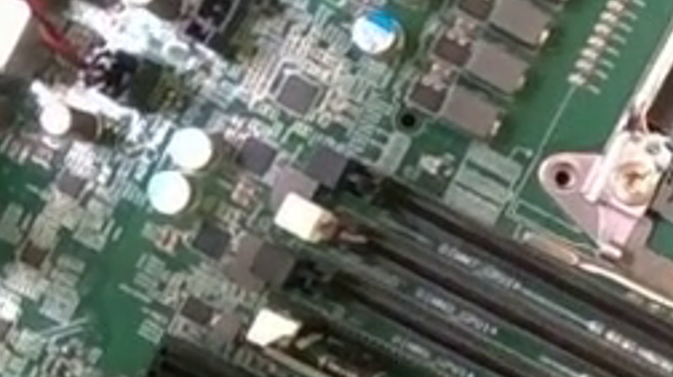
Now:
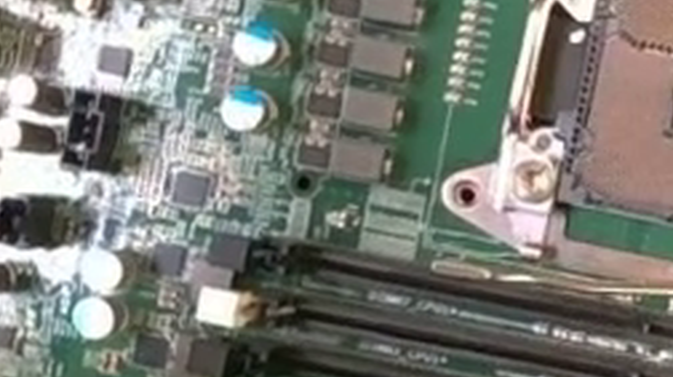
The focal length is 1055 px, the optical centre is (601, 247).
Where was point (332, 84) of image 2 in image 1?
[465, 33]
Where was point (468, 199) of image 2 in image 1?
[562, 181]
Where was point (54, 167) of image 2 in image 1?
[173, 34]
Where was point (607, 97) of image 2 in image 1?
out of view
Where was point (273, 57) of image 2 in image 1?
out of view
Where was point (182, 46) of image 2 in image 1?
out of view
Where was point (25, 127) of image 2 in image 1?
out of view
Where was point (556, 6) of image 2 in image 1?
out of view
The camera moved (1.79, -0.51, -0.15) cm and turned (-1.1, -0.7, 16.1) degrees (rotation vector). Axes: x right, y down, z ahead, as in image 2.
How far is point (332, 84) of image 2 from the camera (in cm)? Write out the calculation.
In image 1: (465, 33)
Lens distortion: small
Without the rotation = (465, 33) rotated by (1.1, 0.7, -16.1) degrees = (421, 57)
Parallax in x = 421 - 332 = 89 px
Pixels from centre = 421 - 601 = -180 px
Depth = (focal length * move right - pixels from centre * move ahead) / parallax = (1055 * 1.79 - (-180) * (-0.15)) / 89 = (1888.45 - 27) / 89 = 1861.45 / 89 = 20.9 cm
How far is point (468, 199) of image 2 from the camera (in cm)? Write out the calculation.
In image 1: (562, 181)
Lens distortion: small
Without the rotation = (562, 181) rotated by (1.1, 0.7, -16.1) degrees = (555, 173)
Parallax in x = 555 - 468 = 87 px
Pixels from centre = 555 - 601 = -46 px
Depth = (focal length * move right - pixels from centre * move ahead) / parallax = (1055 * 1.79 - (-46) * (-0.15)) / 87 = (1888.45 - 6.9) / 87 = 1881.55 / 87 = 21.6 cm
